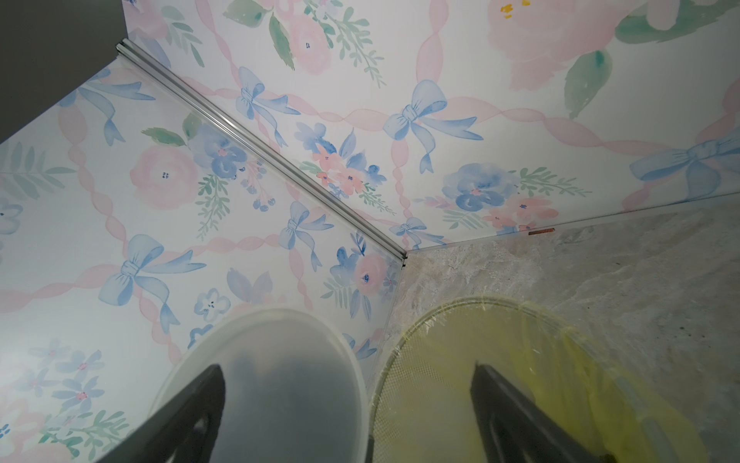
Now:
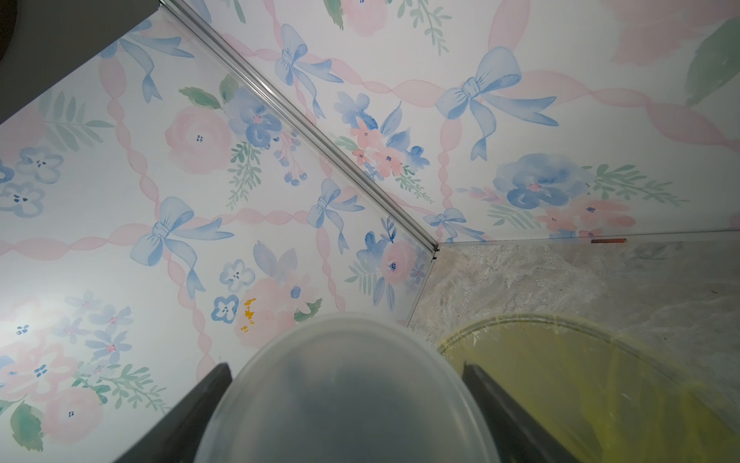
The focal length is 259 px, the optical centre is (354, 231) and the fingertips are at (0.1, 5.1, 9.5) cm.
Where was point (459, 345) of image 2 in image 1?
[416, 335]
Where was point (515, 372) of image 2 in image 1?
[464, 350]
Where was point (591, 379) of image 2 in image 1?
[514, 343]
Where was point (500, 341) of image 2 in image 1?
[446, 325]
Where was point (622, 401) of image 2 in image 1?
[535, 356]
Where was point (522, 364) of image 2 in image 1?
[467, 342]
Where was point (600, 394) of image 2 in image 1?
[522, 355]
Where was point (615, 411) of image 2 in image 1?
[533, 366]
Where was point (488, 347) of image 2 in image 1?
[438, 332]
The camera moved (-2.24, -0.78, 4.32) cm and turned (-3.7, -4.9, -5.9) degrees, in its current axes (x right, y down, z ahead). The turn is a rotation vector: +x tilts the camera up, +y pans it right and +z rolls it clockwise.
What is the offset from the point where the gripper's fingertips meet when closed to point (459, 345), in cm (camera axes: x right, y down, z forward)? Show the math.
Match in image 1: (416, 335)
Lens distortion: small
Corrected for the turn = (416, 335) rotated by (3.7, 4.9, 5.9) degrees = (428, 325)
Disparity in x = 428 − 459 = -31 px
Pixels from centre = 428 − 354 = 74 px
Depth = (focal length × move right − pixels from centre × move ahead) / disparity = (259 × (-2.24) − 74 × 4.32) / (-31) = (-580.16 − 319.68) / (-31) = -899.84 / (-31) = 29.0 cm
Right of the camera ≈ 11.8 cm
Down from the camera ≈ 11.8 cm
Offset = (right, down, depth) − fingertips = (11.8, 11.8, 29.0) − (0.1, 5.1, 9.5) = (11.7, 6.7, 19.5) cm
Would the fingertips close on that exact spot? no
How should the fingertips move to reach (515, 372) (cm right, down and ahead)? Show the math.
Match in image 1: (464, 350)
Lens distortion: small
Corrected for the turn = (464, 350) rotated by (3.7, 4.9, 5.9) degrees = (475, 346)
Disparity in x = 475 − 515 = -40 px
Pixels from centre = 475 − 354 = 121 px
Depth = (focal length × move right − pixels from centre × move ahead) / disparity = (259 × (-2.24) − 121 × 4.32) / (-40) = (-580.16 − 522.72) / (-40) = -1102.88 / (-40) = 27.6 cm
Right of the camera ≈ 17.4 cm
Down from the camera ≈ 14.1 cm
Offset = (right, down, depth) − fingertips = (17.4, 14.1, 27.6) − (0.1, 5.1, 9.5) = (17.3, 9.0, 18.1) cm
Would the fingertips close on that exact spot? no
